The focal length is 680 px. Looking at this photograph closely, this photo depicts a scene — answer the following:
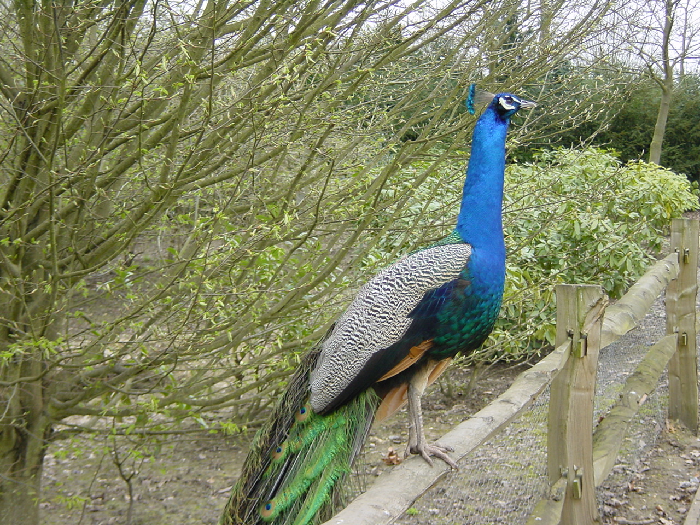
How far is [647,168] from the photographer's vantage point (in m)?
7.85

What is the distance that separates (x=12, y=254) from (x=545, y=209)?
3.42 metres

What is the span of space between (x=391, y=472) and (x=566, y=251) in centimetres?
415

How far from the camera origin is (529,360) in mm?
6457

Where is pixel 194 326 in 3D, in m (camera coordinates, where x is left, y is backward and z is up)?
(0.72, -3.13, -0.29)

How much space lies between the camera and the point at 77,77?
3.12 meters

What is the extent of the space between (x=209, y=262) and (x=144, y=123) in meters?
0.68

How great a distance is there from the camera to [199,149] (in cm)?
308

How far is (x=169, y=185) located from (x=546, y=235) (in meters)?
3.72

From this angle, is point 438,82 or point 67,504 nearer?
point 67,504

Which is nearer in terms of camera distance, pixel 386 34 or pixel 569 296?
pixel 569 296

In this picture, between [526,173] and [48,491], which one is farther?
[526,173]

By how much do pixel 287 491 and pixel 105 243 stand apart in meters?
1.46

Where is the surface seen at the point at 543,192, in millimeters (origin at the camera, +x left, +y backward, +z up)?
(-1272, -4441, 458)

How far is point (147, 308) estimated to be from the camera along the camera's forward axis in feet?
10.3

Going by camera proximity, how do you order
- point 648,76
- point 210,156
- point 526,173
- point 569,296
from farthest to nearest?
1. point 648,76
2. point 526,173
3. point 210,156
4. point 569,296

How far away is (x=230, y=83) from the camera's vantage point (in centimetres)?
444

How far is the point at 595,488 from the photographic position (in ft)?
10.2

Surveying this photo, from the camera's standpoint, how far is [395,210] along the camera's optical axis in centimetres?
385

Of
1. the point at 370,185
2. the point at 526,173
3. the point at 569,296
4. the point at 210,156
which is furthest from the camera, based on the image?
the point at 526,173

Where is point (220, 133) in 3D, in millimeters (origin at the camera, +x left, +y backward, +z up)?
(586, -3066, 586)

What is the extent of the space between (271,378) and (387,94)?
76.3 inches

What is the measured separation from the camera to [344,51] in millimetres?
3020
